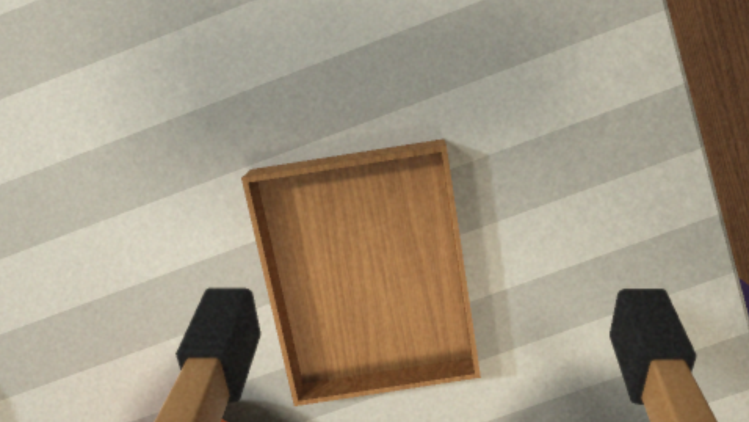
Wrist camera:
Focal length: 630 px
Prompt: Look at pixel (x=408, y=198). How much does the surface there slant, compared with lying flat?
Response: 0 deg

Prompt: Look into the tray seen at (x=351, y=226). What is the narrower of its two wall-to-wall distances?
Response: 6 cm

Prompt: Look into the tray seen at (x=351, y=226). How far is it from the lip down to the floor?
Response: 1 cm

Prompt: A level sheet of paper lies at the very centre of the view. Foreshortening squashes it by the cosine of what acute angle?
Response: 16 deg

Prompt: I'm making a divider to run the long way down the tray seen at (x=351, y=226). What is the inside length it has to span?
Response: 8 cm

